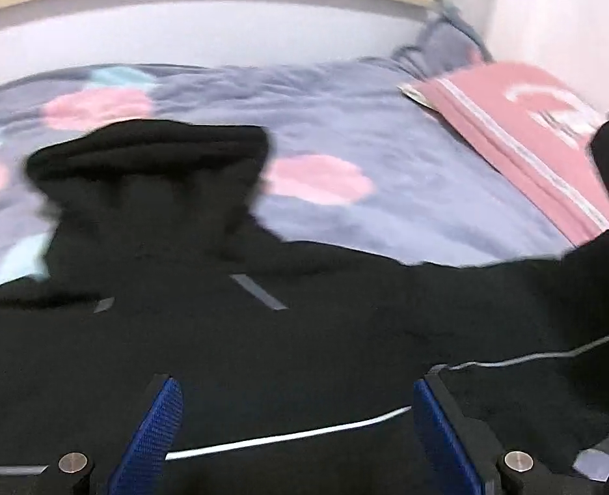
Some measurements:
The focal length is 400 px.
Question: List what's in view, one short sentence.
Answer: A black hooded garment with white stripes, a grey-blue blanket with pink and light blue spots, a pink pillow, and two blue-padded gripper fingers.

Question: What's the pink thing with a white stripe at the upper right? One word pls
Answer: Pillow

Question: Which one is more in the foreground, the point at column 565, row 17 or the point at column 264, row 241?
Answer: point at column 264, row 241

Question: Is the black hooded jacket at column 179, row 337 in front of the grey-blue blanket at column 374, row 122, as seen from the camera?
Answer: yes

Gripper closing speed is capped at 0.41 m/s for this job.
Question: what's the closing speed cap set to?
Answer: 0.41 m/s

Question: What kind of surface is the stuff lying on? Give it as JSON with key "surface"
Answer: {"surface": "bed"}

